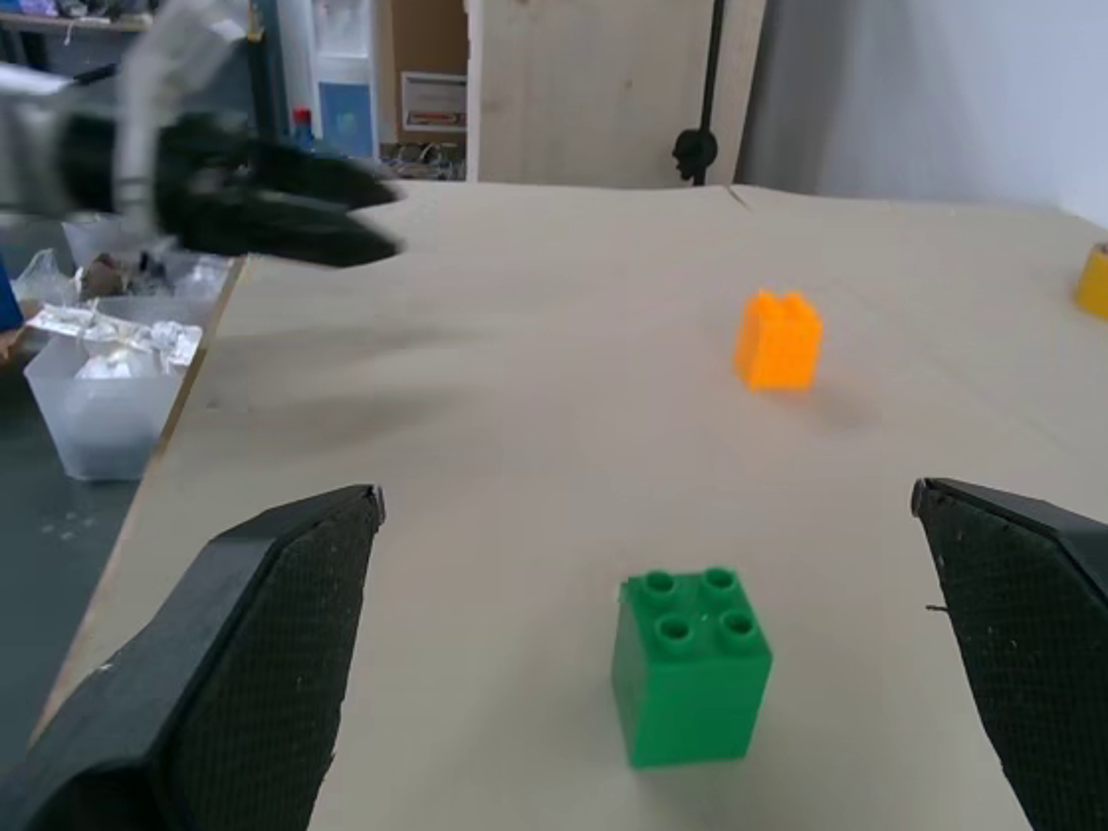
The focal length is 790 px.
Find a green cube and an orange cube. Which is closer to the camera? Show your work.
Green cube: pixel (692, 661), depth ≈ 18.2 cm
Orange cube: pixel (779, 340), depth ≈ 37.5 cm
Depths: 18.2 < 37.5
Closer: green cube
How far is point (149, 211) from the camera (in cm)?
30.9
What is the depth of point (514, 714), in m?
0.208
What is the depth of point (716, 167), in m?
1.193
